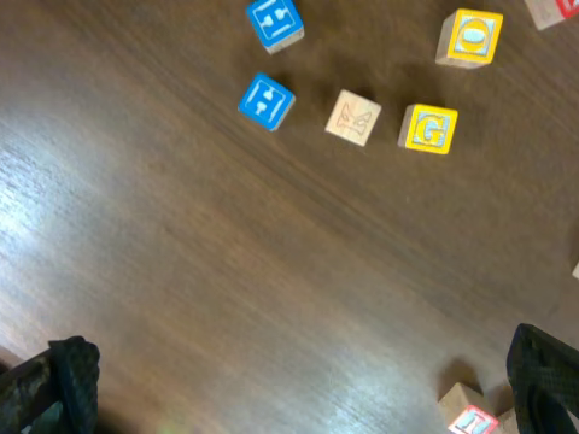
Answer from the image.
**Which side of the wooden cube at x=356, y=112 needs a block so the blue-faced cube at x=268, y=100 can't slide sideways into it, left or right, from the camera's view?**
Left

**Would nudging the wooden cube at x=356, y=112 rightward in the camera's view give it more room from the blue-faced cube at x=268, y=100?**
Yes

